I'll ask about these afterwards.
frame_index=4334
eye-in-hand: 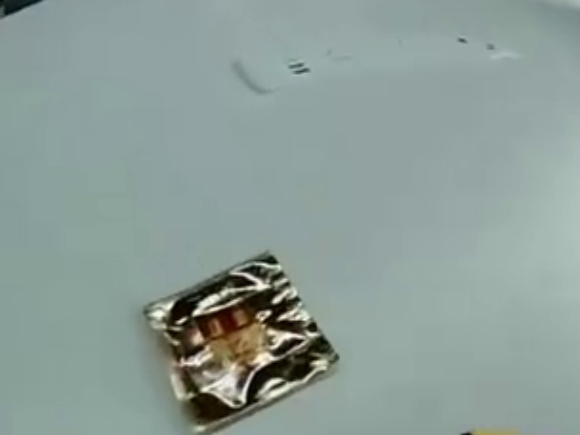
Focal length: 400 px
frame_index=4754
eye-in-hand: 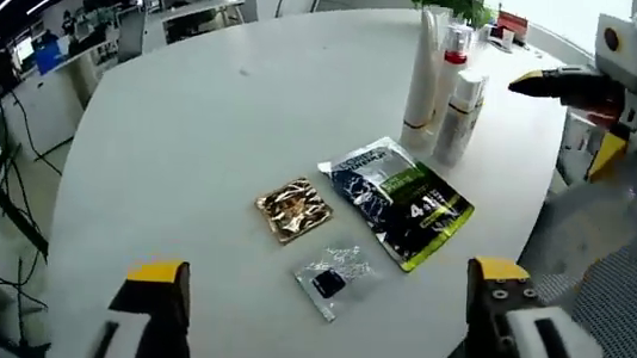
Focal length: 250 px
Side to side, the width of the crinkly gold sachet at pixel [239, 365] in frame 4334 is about 0.061 metres.
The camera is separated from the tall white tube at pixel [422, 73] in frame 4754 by 0.265 metres.
